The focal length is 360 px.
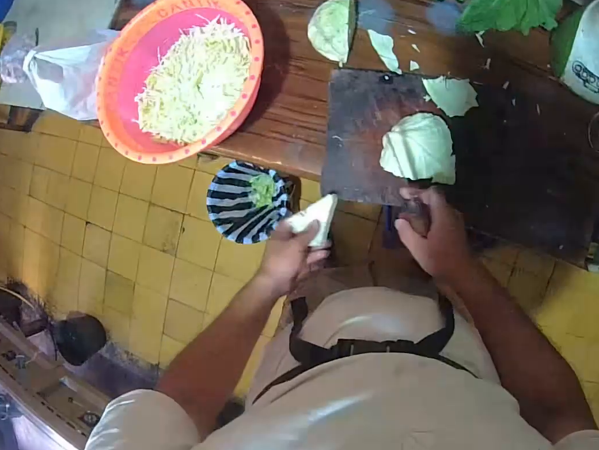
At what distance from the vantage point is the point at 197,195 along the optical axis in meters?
1.560

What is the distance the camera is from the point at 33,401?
38.92 inches

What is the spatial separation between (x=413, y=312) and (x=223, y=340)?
0.235 meters

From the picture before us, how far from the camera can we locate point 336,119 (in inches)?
24.03

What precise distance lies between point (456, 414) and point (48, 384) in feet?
5.251

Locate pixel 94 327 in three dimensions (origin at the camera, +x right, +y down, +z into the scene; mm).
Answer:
(-1240, 611, 1815)

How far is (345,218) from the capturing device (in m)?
1.363

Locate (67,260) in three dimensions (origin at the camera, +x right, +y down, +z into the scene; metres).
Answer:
(-1.411, 0.206, 1.809)

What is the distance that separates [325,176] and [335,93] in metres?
0.153

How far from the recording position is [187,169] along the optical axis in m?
1.564

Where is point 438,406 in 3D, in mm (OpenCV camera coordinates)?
(103, 132, 222)

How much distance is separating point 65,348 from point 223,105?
1.979 m

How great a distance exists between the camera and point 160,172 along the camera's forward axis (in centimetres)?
161.2

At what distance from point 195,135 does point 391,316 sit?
0.457 metres

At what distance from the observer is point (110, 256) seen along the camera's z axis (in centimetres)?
171.0

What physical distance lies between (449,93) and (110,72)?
0.628m

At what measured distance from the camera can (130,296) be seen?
5.614ft

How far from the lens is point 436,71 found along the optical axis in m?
0.584
